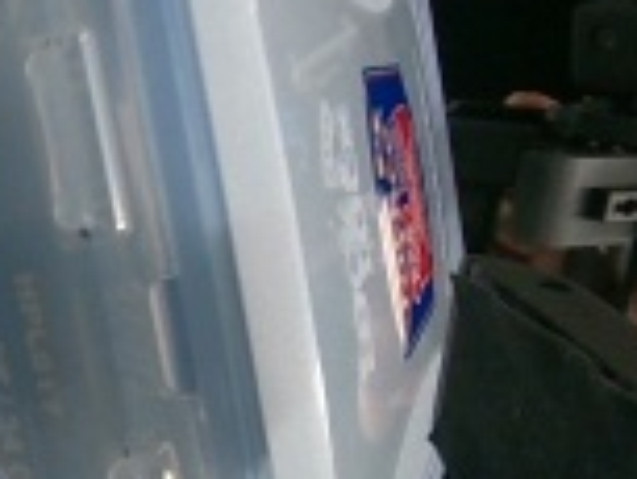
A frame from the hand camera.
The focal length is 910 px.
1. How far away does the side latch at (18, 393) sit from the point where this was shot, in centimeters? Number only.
9.1
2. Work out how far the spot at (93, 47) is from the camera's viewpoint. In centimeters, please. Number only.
8.1
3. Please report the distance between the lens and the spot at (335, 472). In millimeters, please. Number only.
116
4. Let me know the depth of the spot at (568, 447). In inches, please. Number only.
3.3
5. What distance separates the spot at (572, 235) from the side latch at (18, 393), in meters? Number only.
0.213
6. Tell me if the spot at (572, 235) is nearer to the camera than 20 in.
Yes.
